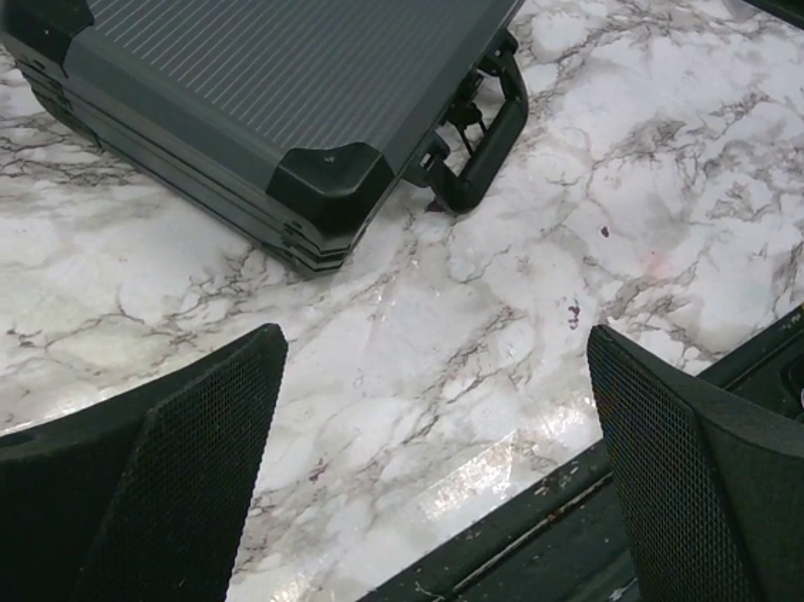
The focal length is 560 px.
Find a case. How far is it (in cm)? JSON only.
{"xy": [276, 64], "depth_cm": 29.4}
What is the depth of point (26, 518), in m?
0.061
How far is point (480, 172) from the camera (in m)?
0.417
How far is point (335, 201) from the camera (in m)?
0.281
